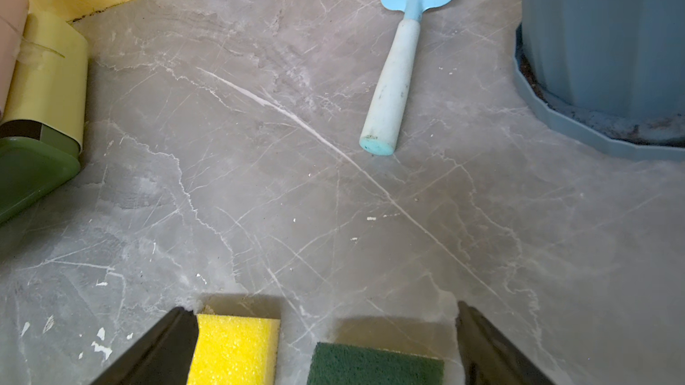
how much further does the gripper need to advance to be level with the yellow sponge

Roughly 4.1 centimeters

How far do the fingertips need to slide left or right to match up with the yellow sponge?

Left by 5.2 centimeters

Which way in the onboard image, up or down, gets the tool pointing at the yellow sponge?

Down

